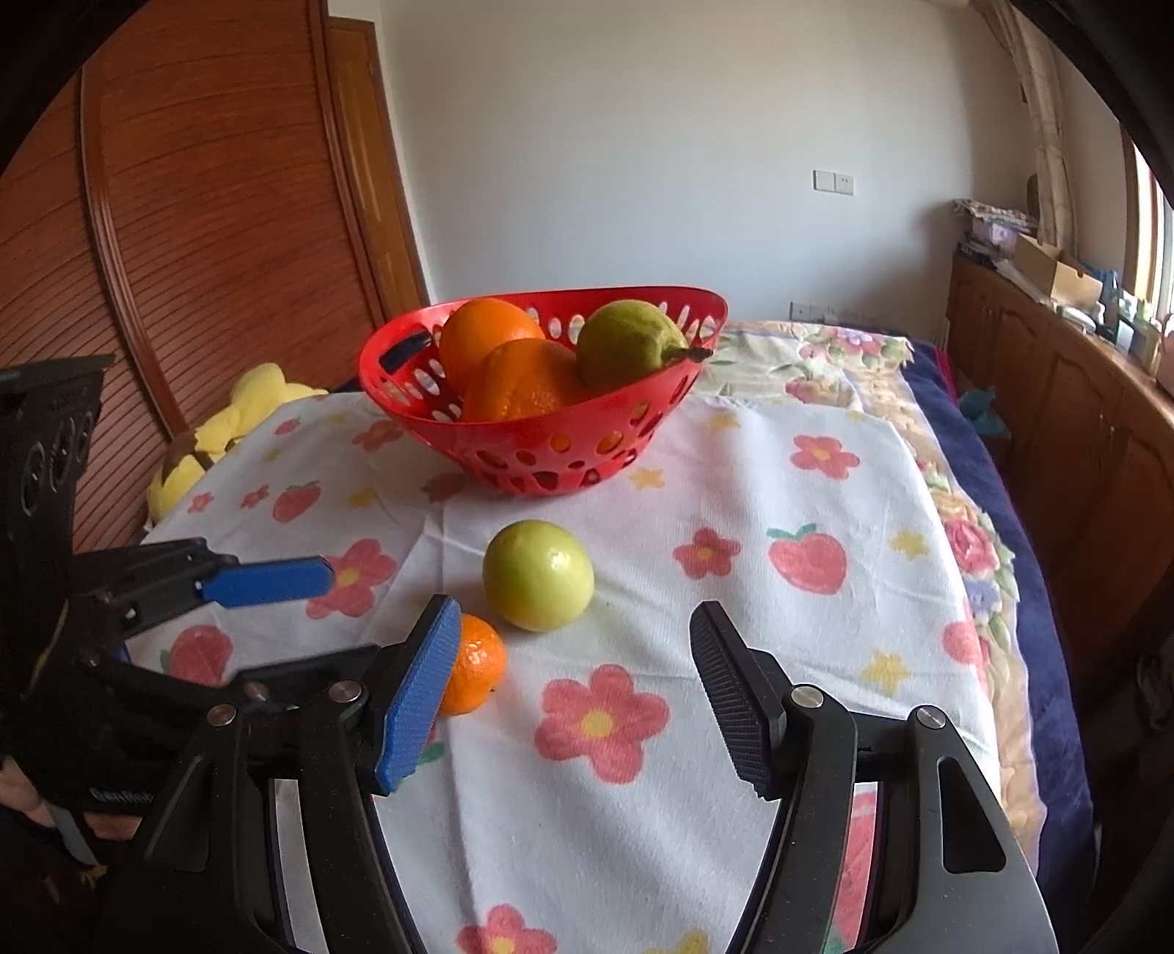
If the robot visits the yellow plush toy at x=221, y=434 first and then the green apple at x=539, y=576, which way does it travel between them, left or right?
Right.
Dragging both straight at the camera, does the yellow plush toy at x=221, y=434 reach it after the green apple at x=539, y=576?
Yes.
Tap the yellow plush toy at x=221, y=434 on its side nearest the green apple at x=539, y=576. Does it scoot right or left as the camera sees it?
Left.
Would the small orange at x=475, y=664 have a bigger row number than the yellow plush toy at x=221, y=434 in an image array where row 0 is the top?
Yes.
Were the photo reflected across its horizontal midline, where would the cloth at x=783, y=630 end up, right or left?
Right.
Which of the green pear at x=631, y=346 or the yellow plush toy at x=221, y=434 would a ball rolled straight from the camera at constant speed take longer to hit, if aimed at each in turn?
The yellow plush toy.
